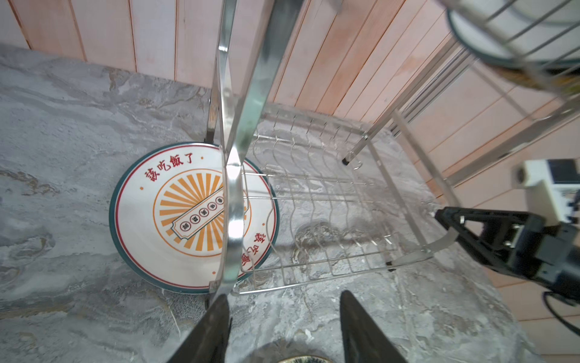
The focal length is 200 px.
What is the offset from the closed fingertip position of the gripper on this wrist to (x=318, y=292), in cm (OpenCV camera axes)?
(4.7, 8.8, 18.7)

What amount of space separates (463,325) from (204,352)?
491 millimetres

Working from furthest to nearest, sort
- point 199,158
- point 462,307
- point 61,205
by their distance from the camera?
point 462,307
point 199,158
point 61,205

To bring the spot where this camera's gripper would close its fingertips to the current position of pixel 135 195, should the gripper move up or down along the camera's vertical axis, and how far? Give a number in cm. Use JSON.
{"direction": "up", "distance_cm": 3.9}

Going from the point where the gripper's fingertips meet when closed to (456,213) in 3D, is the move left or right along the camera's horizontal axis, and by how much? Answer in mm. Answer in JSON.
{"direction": "right", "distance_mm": 227}

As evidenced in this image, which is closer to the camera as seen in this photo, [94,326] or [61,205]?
[94,326]

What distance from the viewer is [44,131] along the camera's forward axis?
0.247 metres

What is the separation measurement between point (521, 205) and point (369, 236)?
16.51 inches

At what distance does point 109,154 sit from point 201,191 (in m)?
0.122

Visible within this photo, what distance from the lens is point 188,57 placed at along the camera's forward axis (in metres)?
0.381

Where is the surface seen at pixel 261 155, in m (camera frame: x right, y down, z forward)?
(-0.043, -0.052, 0.374)

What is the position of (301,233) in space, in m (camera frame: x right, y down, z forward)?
(0.026, 0.072, 0.321)

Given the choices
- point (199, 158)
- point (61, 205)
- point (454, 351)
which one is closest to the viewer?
point (61, 205)

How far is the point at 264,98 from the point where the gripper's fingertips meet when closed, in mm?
88

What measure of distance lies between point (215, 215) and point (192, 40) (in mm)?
301

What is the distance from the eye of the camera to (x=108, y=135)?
277 millimetres

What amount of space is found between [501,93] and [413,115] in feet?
0.662

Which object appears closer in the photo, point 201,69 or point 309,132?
point 201,69

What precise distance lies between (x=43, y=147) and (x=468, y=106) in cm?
88.1

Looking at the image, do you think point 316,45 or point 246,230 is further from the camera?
point 316,45

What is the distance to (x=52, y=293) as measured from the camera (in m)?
0.181

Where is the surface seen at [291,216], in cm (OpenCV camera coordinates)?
(1.0, 4.7, 33.1)

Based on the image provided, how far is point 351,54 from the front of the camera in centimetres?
47.9

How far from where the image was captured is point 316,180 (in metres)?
0.400

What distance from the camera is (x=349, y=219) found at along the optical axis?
0.383m

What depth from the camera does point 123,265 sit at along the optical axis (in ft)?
0.694

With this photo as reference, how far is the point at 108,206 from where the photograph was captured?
0.234 metres
